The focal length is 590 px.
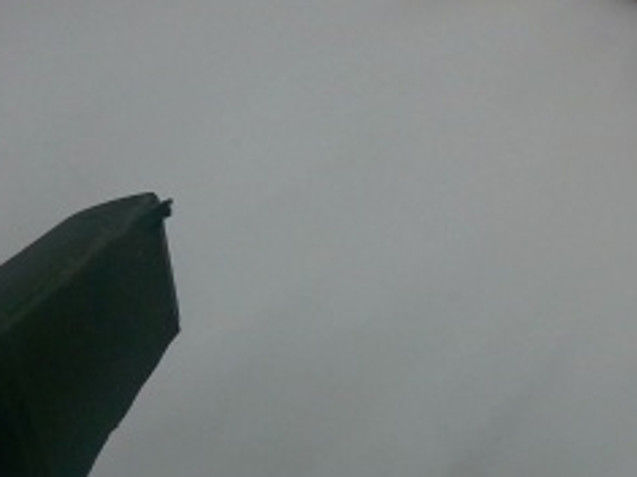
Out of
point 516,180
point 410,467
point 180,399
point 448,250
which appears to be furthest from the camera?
point 516,180

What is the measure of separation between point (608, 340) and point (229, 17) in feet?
0.911

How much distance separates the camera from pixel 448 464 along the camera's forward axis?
0.593 feet

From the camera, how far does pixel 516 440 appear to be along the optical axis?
18.4cm

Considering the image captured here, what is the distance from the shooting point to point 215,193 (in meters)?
0.264

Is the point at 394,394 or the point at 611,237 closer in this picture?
the point at 394,394

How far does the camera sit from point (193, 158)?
11.01 inches

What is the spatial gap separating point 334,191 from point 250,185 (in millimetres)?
37

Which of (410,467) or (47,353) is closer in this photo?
(47,353)

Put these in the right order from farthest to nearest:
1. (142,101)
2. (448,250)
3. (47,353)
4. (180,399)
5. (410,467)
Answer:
(142,101), (448,250), (180,399), (410,467), (47,353)

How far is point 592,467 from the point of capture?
176mm

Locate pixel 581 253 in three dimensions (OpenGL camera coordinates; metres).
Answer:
(0.110, -0.006, -0.233)

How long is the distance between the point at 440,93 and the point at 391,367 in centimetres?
16.4

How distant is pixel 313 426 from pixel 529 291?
0.322 ft

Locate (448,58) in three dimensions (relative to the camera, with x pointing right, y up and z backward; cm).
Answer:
(7.4, 10.2, -32.8)

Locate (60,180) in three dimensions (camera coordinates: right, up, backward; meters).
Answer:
(-0.109, 0.025, -0.273)

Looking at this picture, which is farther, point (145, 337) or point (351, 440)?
point (351, 440)

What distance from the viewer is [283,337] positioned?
0.705ft

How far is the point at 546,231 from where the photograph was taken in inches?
9.51

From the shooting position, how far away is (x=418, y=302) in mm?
222

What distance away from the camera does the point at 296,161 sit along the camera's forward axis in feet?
0.904

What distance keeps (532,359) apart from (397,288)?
5.7 cm

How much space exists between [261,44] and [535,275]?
0.672ft
